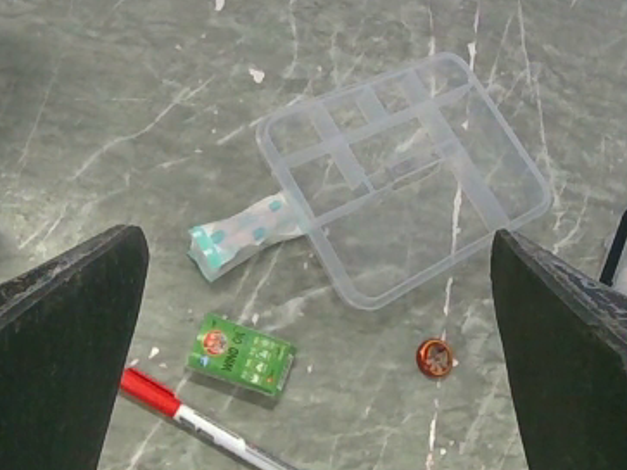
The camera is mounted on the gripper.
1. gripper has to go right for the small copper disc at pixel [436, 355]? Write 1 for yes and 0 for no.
1
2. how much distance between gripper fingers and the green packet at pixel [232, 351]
Roughly 11.3 inches
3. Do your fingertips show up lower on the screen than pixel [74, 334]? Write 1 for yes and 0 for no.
0
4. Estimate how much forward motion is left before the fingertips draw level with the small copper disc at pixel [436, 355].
Roughly 4.8 inches
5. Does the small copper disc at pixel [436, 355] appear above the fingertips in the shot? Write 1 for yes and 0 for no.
0
